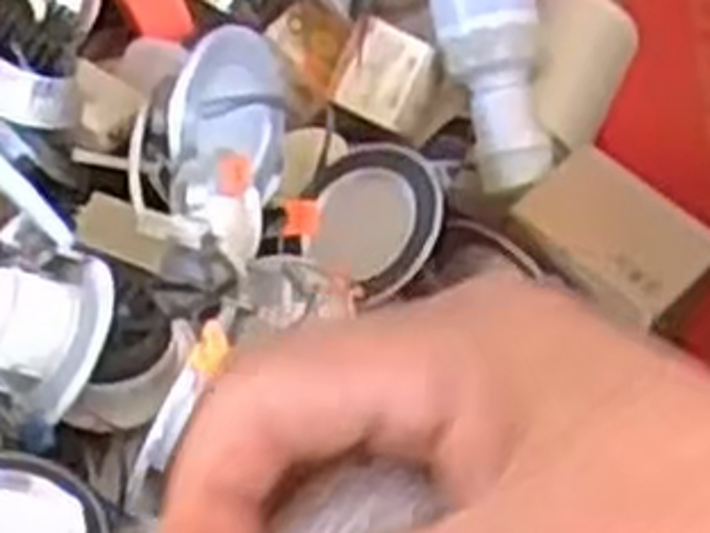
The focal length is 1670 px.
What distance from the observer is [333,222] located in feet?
2.989

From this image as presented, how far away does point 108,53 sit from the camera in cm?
100.5

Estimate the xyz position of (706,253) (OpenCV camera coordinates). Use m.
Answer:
(0.193, -0.007, 0.922)

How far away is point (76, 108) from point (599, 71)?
332mm

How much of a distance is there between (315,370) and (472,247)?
0.661 meters

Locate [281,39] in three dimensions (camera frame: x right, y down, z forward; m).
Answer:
(-0.044, -0.134, 0.999)

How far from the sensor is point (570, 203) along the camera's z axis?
3.022 feet

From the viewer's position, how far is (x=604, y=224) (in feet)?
2.974

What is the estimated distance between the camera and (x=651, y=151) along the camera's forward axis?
1.082 meters

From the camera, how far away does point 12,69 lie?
0.859 meters

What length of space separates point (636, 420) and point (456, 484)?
32 mm

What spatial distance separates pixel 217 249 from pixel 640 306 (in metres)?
0.240

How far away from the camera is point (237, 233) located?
2.774 feet

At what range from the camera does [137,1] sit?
0.990 meters

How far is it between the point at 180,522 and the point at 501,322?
63 millimetres

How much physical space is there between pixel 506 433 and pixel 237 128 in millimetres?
638

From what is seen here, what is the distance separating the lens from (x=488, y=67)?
95.4 centimetres

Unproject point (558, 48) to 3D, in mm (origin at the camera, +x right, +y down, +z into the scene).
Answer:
(123, -131, 1014)
